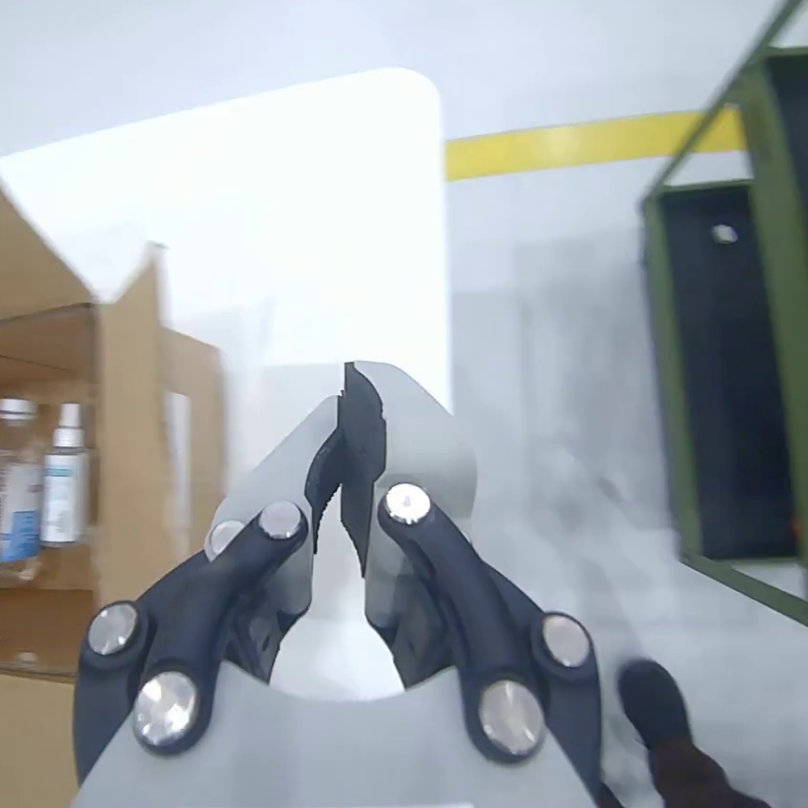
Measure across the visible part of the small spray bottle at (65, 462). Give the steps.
Real span: about 13.7 cm
Edges: (63, 545), (68, 402)
Apparent span = sqrt((68 - 63)^2 + (545 - 402)^2) = 143 px
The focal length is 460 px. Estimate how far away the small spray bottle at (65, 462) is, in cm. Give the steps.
Depth = focal length * real span / apparent span = 460 * 13.7 / 143 = 44.1 cm
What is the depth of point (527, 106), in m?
1.00
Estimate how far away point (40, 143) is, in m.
1.31
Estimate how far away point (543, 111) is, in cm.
99.6
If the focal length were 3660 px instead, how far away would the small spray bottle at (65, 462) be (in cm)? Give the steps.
Depth = focal length * real span / apparent span = 3660 * 13.7 / 143 = 350.6 cm
